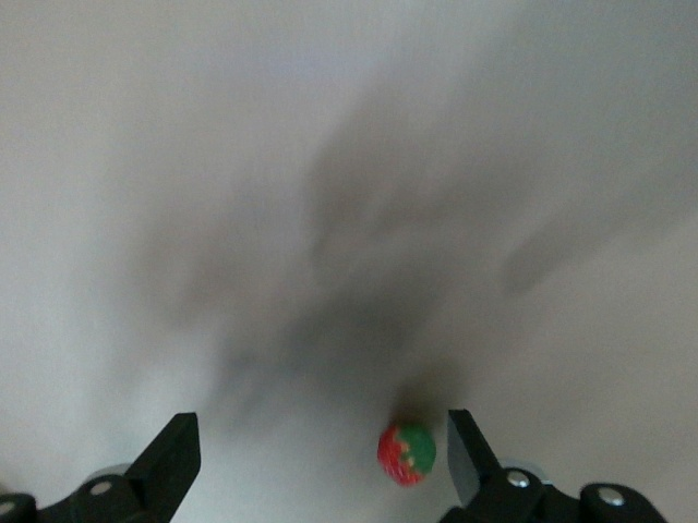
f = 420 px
(1) tcp to the berry at (406,453) along the approach axis, how far
In m, please. Answer in JSON.
Solution: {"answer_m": 0.043}
(2) side-to-side offset of the berry at (406,453) from fingertips
In m, please. Answer in JSON. Use signs: + is right.
Solution: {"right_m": 0.039}
